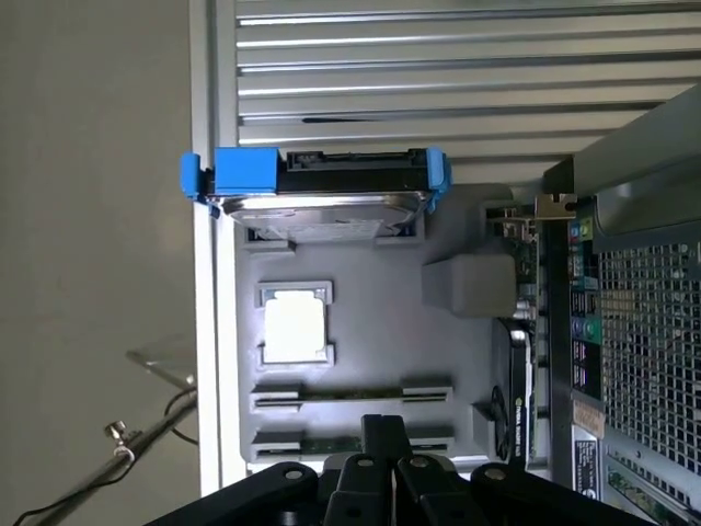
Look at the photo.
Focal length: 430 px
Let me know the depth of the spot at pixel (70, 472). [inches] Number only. 47.9
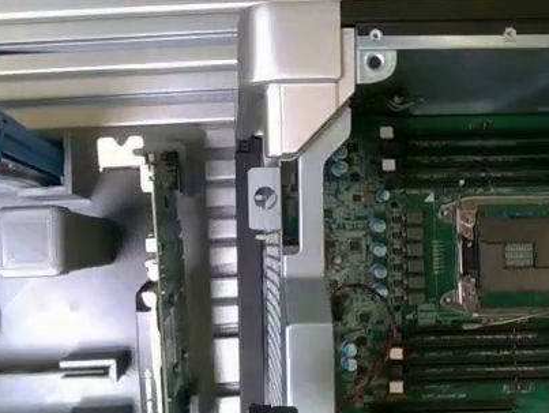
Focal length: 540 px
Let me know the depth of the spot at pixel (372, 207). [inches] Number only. 13.9
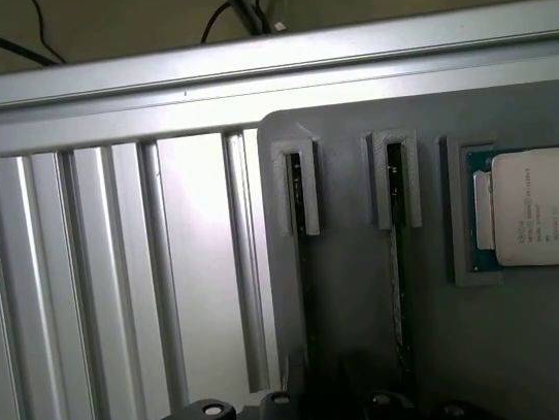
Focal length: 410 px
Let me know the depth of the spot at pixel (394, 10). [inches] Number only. 39.1
